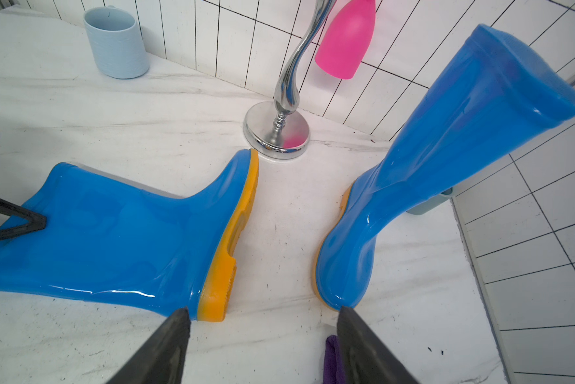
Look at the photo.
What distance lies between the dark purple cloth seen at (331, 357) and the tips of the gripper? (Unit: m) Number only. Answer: 0.241
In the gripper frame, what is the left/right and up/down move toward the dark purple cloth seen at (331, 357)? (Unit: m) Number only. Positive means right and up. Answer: [0.078, -0.205]
